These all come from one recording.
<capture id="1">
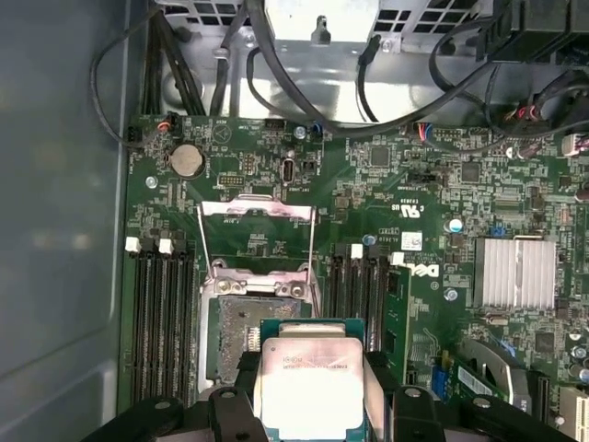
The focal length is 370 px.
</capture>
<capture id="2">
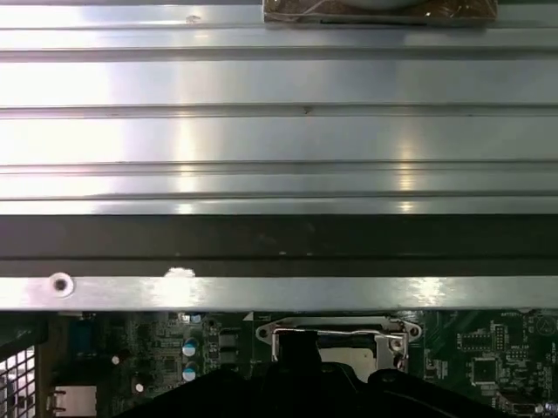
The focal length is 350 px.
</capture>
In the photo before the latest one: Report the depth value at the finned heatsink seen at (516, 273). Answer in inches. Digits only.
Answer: 8.6
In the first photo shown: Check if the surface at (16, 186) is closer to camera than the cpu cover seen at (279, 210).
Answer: yep
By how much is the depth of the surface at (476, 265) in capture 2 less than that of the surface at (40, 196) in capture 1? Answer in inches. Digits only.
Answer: 3.8
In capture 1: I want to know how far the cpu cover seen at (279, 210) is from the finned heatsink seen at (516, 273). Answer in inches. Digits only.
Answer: 5.8
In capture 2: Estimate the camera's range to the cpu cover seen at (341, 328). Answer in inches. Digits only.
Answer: 8.4
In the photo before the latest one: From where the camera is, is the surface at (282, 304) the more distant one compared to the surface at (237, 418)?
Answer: yep
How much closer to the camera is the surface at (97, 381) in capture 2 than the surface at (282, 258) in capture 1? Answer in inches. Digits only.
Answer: 1.8
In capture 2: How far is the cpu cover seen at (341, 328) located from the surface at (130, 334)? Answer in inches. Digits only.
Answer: 5.1
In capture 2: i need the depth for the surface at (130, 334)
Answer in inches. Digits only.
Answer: 8.4
